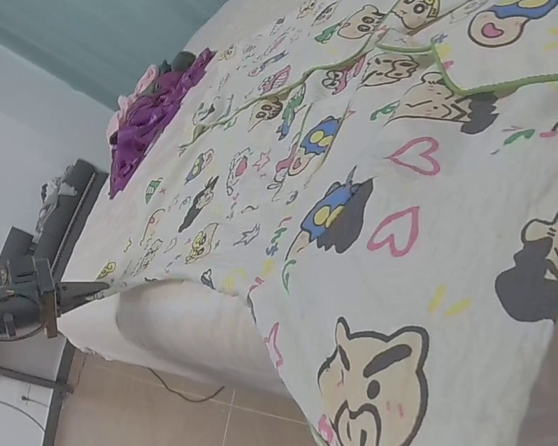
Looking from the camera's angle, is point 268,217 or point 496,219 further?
point 268,217

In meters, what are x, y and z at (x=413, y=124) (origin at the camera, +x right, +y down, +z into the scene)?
(0.055, -0.044, 0.150)

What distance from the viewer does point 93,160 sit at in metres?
2.749

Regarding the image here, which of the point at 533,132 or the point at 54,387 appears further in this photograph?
the point at 54,387

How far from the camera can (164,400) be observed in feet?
3.873

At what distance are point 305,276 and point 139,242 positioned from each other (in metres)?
0.440

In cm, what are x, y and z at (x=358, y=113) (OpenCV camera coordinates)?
(4.3, -6.4, 21.0)

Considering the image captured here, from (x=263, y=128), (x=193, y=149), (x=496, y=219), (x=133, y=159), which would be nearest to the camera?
(x=496, y=219)

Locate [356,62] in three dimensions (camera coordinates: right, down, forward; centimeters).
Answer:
(5.8, -13.5, 29.7)

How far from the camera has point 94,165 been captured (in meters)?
2.751

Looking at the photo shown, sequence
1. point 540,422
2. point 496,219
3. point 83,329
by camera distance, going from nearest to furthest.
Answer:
point 496,219 < point 540,422 < point 83,329

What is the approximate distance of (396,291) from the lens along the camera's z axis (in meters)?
0.099

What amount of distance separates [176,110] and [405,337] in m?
0.867

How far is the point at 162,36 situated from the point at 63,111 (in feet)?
3.439

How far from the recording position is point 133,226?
2.052 ft

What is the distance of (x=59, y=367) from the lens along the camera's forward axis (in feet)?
7.985

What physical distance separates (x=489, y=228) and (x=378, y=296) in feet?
0.125

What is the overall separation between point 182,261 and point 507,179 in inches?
11.67

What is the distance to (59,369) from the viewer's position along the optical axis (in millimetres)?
2435

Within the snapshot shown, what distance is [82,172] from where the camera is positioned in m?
2.652

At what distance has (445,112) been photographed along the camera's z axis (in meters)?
0.147

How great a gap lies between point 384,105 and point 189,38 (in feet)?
7.277

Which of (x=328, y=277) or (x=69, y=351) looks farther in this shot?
(x=69, y=351)
